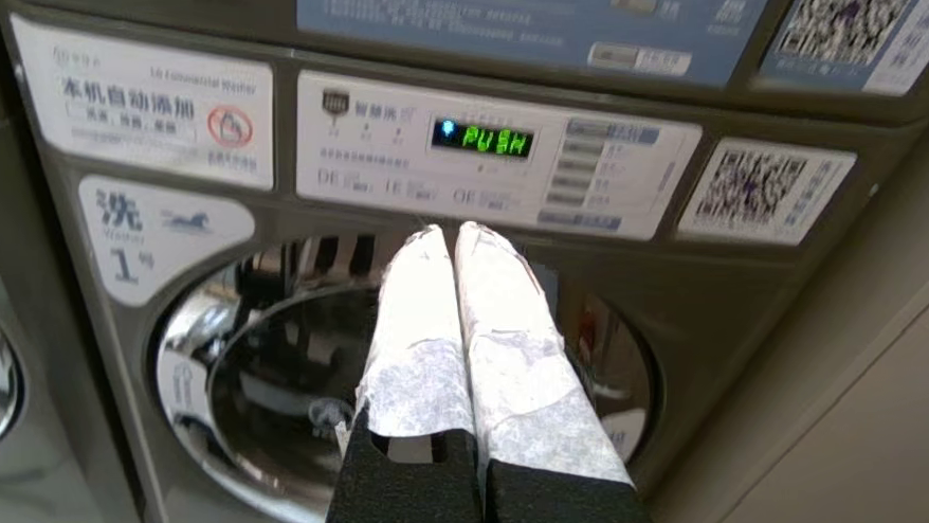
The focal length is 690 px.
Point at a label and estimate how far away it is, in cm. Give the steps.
Location: (155, 107)
Opposite edges: (25, 81), (272, 129)
Span in pixels = sqrt((272 - 25)^2 + (129 - 81)^2) = 252 px
Physical span: about 18.8 cm
Distance = focal length * physical span / span in pixels = 690 * 18.8 / 252 = 51.5 cm
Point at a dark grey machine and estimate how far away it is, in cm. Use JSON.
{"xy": [634, 75], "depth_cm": 44.6}
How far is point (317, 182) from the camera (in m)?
0.527
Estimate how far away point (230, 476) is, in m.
0.859
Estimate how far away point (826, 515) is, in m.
0.810
